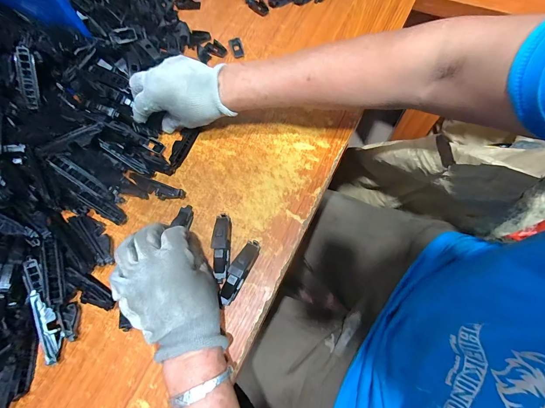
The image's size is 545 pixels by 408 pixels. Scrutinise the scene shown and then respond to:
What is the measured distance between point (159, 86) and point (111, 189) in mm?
143

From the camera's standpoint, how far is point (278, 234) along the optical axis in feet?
1.15

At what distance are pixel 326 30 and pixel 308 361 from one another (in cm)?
50.8

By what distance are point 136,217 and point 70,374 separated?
18.6 centimetres

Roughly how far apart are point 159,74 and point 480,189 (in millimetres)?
413

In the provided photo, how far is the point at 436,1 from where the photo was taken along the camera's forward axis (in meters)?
0.49

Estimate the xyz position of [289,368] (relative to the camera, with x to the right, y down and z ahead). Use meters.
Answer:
(0.023, 0.219, 0.376)

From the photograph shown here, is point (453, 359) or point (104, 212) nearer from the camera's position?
point (453, 359)

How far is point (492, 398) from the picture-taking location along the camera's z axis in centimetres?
20.9

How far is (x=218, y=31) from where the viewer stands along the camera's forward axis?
47.8 centimetres

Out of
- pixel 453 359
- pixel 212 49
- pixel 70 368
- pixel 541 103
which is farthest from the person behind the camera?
pixel 212 49

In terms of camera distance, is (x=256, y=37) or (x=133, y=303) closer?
(x=133, y=303)

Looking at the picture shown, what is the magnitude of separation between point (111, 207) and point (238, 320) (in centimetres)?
21.4

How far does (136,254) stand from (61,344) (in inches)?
5.81

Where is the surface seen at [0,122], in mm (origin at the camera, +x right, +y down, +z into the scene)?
(-337, -101, 351)

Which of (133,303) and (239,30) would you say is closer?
(133,303)

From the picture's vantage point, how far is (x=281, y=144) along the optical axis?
397 mm

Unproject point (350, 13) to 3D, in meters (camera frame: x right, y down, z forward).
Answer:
(0.130, -0.320, 0.473)

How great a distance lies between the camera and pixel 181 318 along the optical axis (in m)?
0.27

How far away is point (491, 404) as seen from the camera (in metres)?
0.21

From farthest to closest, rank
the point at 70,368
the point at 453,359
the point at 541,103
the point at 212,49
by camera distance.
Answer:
the point at 212,49, the point at 70,368, the point at 453,359, the point at 541,103

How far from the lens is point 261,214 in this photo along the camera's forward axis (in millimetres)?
361

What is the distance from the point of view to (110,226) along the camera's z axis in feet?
1.22
